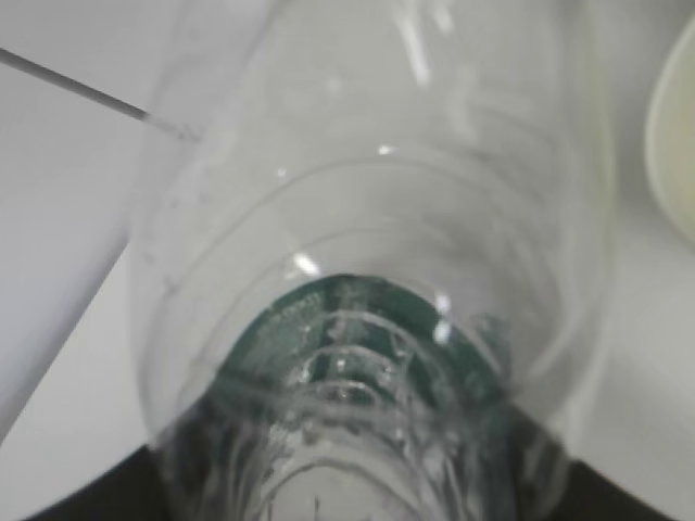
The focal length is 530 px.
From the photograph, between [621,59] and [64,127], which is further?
[64,127]

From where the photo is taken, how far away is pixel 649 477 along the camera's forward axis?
20.5 cm

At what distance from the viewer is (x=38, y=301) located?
17.10 inches

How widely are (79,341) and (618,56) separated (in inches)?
17.80

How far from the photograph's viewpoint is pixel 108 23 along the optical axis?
0.347 metres

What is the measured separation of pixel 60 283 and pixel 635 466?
41.6cm

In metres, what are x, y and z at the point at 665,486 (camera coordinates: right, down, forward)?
(0.119, 0.092, 0.201)

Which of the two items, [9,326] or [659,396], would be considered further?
[9,326]

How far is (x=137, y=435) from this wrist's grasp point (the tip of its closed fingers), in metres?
0.332

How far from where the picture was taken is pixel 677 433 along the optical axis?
0.666ft

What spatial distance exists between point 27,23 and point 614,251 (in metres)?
0.344

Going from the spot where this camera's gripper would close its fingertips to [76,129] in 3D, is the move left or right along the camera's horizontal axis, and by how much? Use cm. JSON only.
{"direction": "left", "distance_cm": 19.0}

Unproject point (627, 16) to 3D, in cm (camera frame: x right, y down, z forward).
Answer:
(12.9, -10.5, 24.9)

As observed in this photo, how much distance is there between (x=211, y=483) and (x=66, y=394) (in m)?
0.449

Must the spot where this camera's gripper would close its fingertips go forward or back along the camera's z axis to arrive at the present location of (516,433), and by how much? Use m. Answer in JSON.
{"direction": "back", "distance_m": 0.032}

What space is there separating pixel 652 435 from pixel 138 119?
369 mm

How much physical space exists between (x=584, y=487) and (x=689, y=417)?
16.3 cm

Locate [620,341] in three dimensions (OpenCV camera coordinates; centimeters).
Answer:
(11.2, 4.1, 22.1)

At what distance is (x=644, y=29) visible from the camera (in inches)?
9.58

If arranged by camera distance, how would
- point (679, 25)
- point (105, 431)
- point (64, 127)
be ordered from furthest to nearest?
point (105, 431), point (64, 127), point (679, 25)

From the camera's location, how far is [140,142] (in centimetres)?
40.8

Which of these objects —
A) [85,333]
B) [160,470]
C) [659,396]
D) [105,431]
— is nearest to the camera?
[160,470]

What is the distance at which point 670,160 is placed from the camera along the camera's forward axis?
0.740ft

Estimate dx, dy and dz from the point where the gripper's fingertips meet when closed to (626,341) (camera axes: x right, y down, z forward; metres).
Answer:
(0.112, 0.009, 0.100)

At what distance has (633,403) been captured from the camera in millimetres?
214

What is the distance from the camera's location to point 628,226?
0.229 metres

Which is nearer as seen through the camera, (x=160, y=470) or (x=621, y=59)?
(x=160, y=470)
